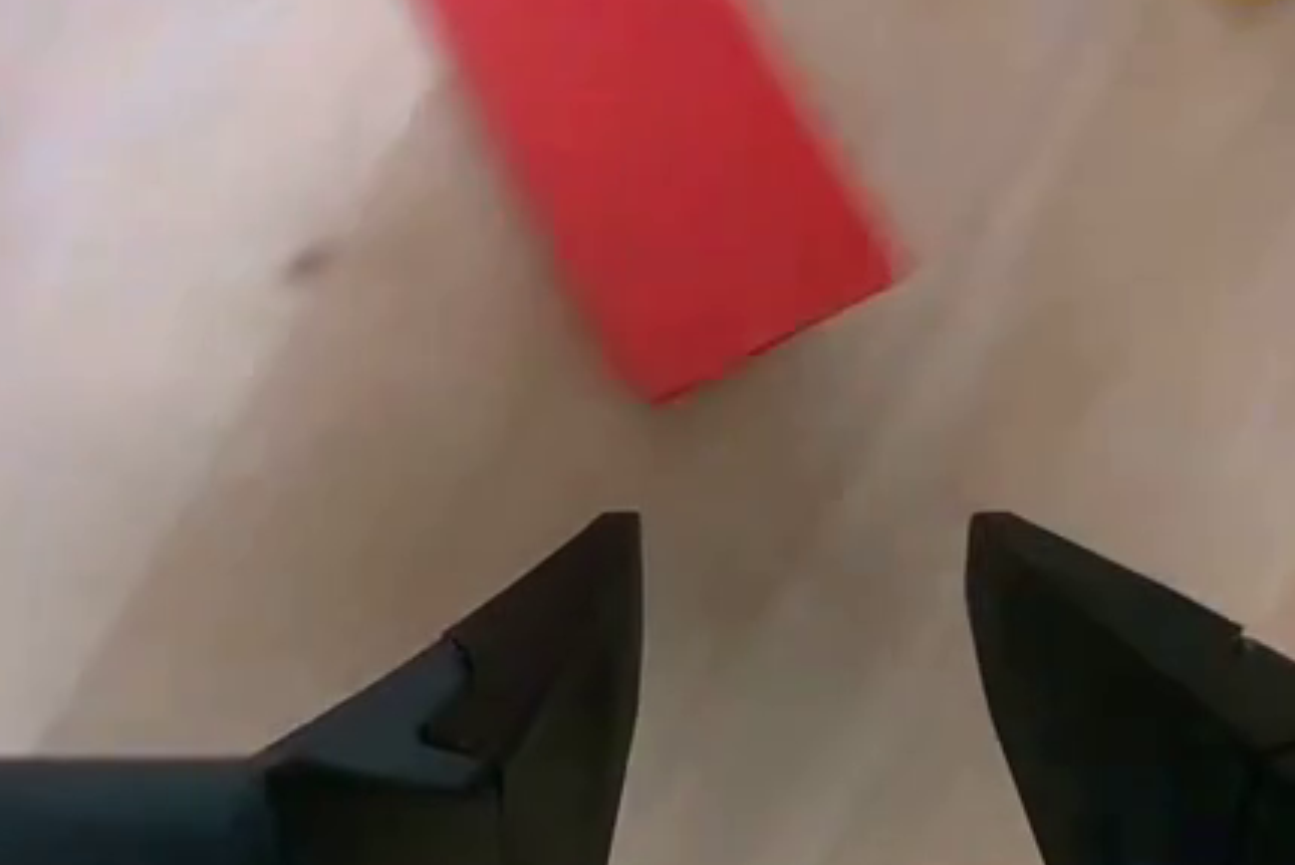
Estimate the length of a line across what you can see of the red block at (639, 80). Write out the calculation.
Actual size ≈ 2.8 cm
Opposite edges: (500, 155), (747, 23)
Apparent size = √((747 − 500)² + (155 − 23)²) = 280 px
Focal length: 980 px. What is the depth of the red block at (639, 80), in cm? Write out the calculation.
Depth = focal length × actual size ÷ apparent size = 980 × 2.8 ÷ 280 = 9.8 cm
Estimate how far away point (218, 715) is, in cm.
10.9
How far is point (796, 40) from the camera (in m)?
0.116
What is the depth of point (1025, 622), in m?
0.087
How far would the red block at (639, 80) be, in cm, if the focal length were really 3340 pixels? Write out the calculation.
Depth = focal length × actual size ÷ apparent size = 3340 × 2.8 ÷ 280 = 33.4 cm
